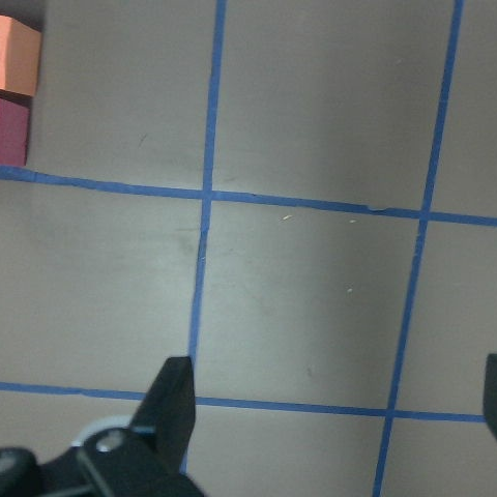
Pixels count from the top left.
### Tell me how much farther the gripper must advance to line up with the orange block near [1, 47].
Roughly 300 mm.

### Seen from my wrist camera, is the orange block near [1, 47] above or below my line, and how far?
I'd say 157 mm up.

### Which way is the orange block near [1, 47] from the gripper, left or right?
My answer: left.

